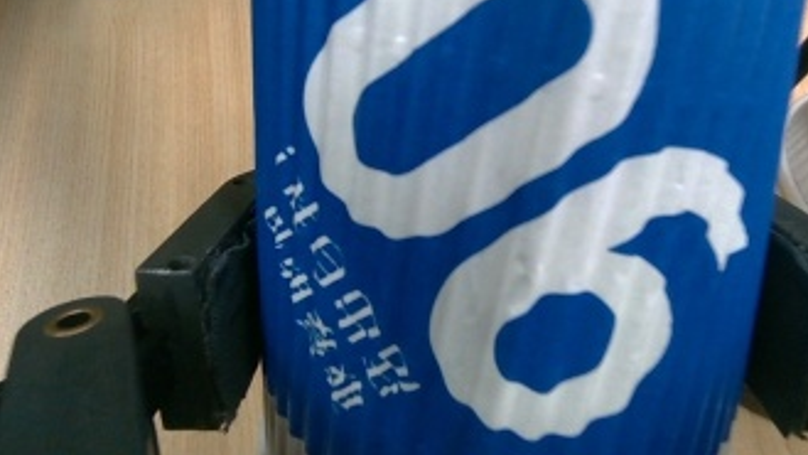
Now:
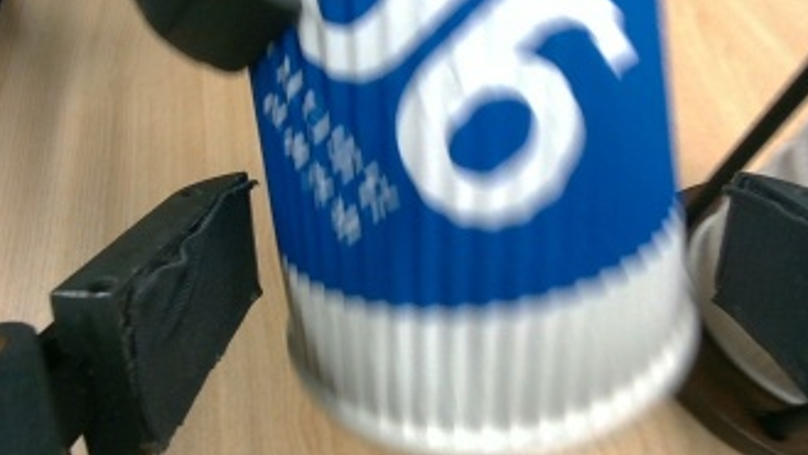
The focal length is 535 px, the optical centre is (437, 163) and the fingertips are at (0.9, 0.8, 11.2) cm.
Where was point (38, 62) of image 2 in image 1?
[36, 1]
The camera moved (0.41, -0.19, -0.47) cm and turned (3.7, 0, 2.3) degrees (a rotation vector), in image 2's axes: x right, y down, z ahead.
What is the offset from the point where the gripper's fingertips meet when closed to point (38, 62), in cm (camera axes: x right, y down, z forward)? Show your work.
Match in image 1: (36, 1)
Lens distortion: small
Without the rotation = (36, 1) rotated by (-3.7, 0, -2.3) degrees = (37, 54)
Disparity in y = 54 - 62 = -8 px, too small to triangulate
Depth ≈ 22.7 cm
Right of the camera ≈ -17.1 cm
Down from the camera ≈ -4.3 cm
Offset = (right, down, depth) - fingertips = (-17.1, -4.3, 22.7) - (0.9, 0.8, 11.2) = (-18.0, -5.1, 11.5) cm
Between the fingers? no
